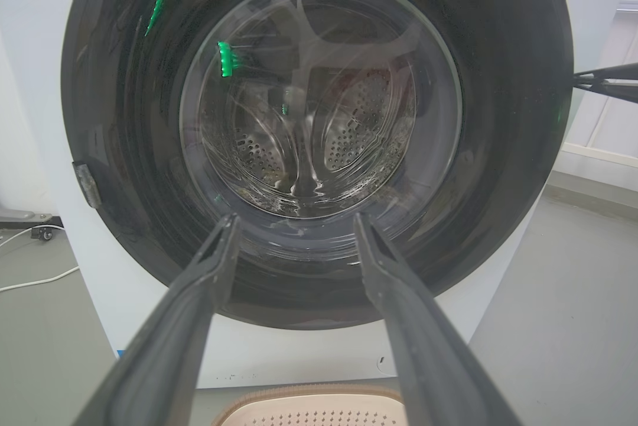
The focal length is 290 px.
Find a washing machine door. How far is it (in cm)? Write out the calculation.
Location: (122, 148)
Opposite edges: (74, 165), (552, 165)
Size in the image = 552 − 74 = 478 px
Actual size ≈ 49.2 cm
Depth = focal length × actual size ÷ size in the image = 290 × 49.2 ÷ 478 = 29.8 cm
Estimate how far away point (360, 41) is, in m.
0.30
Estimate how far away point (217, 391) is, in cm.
53.5
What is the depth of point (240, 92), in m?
0.33
